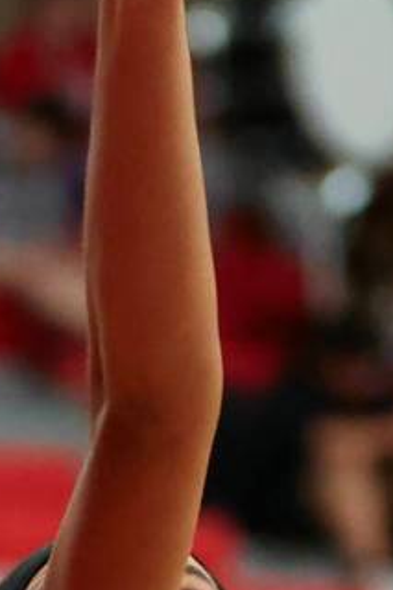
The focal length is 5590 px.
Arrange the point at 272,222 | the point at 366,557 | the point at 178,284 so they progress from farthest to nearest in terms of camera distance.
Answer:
the point at 272,222 > the point at 366,557 > the point at 178,284

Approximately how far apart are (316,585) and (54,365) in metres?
1.87

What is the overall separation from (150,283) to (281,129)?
49.4ft

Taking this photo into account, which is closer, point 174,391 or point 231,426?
point 174,391

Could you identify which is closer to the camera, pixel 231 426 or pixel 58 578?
pixel 58 578

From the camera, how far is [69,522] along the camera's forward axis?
337 cm

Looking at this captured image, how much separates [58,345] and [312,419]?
1.65 meters

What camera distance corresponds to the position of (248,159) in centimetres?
1866

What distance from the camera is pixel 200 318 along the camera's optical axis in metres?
3.35

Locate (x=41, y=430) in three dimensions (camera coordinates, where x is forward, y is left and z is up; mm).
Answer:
(16708, 463, -405)

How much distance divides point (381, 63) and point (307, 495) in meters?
3.60

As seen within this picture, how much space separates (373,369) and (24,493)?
1.30 m

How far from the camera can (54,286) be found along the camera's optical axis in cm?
1668

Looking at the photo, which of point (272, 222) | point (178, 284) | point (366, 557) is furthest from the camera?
point (272, 222)

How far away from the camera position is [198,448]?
3358 millimetres

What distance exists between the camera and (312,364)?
53.6 ft

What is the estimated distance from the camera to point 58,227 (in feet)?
55.3

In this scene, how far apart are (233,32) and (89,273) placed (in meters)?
14.7

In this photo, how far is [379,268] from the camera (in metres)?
19.0

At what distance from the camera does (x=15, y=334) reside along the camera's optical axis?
17475 millimetres

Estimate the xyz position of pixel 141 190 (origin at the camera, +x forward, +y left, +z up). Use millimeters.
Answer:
(3327, 33, 62)

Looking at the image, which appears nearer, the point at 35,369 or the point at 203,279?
the point at 203,279

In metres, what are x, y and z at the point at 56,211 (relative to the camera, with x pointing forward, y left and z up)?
(16.84, 0.42, 0.25)
